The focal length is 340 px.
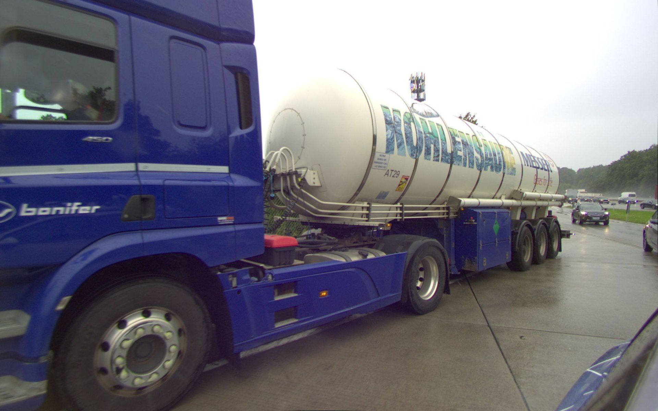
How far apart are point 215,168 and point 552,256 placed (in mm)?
10297

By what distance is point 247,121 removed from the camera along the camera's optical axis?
2935 millimetres

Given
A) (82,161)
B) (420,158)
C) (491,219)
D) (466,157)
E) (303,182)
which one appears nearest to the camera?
(82,161)

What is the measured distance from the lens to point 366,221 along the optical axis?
4.43 metres

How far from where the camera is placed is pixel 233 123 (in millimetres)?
2879

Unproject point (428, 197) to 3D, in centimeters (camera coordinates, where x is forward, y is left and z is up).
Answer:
(569, -173, 6)

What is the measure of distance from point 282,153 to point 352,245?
1.64m

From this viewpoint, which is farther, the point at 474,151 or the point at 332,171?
the point at 474,151

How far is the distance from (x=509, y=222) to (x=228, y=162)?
647 cm

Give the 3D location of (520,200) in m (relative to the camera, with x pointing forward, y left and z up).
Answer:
(7.96, -4.59, 0.03)

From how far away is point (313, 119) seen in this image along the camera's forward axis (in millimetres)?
4310

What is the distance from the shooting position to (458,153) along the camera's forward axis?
228 inches

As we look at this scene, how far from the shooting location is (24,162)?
1.96 m

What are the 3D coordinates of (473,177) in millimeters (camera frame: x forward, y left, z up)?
(6312, -2755, 431)

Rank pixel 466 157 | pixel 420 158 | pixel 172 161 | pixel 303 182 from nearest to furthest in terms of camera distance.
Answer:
pixel 172 161 < pixel 303 182 < pixel 420 158 < pixel 466 157

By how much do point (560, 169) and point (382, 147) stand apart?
898 centimetres

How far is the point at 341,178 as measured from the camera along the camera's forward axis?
428 centimetres

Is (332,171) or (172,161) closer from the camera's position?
(172,161)

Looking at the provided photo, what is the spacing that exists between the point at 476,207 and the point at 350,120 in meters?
3.58

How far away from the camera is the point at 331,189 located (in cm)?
440

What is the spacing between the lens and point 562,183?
422 inches

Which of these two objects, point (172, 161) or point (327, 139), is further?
point (327, 139)

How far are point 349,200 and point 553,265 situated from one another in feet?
21.4
